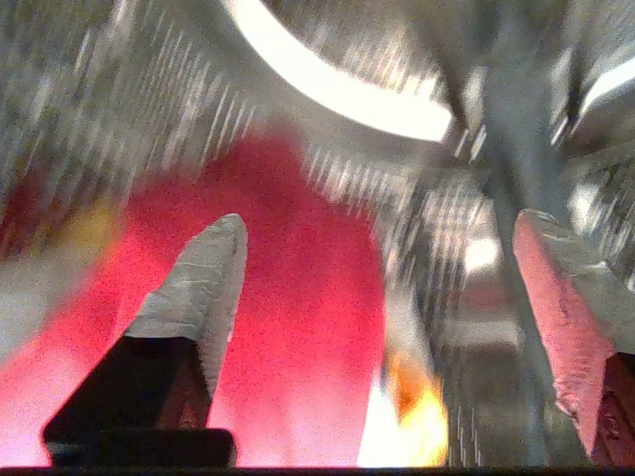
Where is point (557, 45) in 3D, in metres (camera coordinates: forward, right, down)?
(0.402, 0.235, -0.189)

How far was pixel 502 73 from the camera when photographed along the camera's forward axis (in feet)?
1.362

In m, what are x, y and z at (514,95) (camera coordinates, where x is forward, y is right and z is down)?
(0.412, 0.197, -0.142)

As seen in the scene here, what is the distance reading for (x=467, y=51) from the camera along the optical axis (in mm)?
422

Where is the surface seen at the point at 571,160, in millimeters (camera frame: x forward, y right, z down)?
(408, 254, -78)

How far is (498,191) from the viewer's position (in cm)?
39.3

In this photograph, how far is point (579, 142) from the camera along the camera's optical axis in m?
0.411

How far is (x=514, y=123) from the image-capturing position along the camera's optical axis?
0.409 m

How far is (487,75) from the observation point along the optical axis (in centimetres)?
42.0

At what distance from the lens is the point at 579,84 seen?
16.09 inches

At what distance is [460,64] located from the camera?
0.428 m

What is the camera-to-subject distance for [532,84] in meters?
0.410
